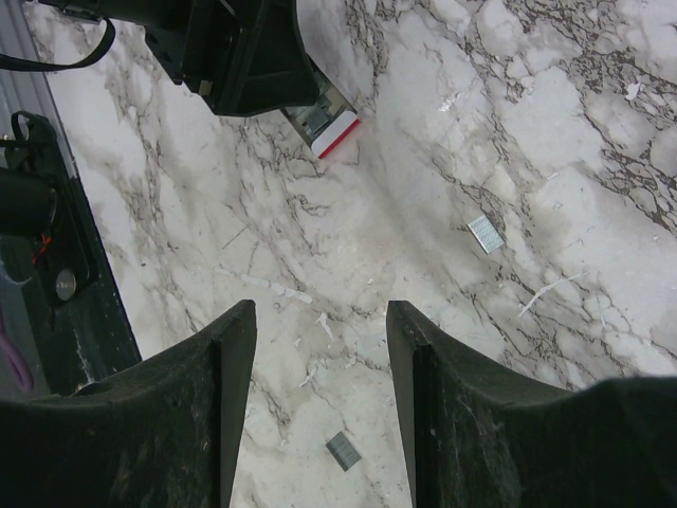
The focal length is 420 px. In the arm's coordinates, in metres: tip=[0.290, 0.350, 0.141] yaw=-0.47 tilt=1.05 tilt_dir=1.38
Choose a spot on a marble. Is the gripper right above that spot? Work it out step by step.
Marble: at (525, 113)
Going straight down, the gripper lands at: (410, 303)
Gap right in the image: about 0.071 m
Gap up in the image: about 0.109 m
Image right, in the arm's axes = (cos(yaw), sin(yaw)) = (cos(-0.47), sin(-0.47)) = (0.892, -0.453)
Image up, in the arm's axes = (-sin(yaw), cos(yaw)) = (0.453, 0.892)
Move = gap right * image right + gap up * image up = 0.071 * (0.892, -0.453) + 0.109 * (0.453, 0.892) = (0.113, 0.065) m
Target = tip + move = (0.290, 0.350) + (0.113, 0.065) = (0.403, 0.415) m
Distance to move = sqrt(0.113^2 + 0.065^2) = 0.130 m
Lined up (within 0.02 m)? 0.130 >= 0.02, so no
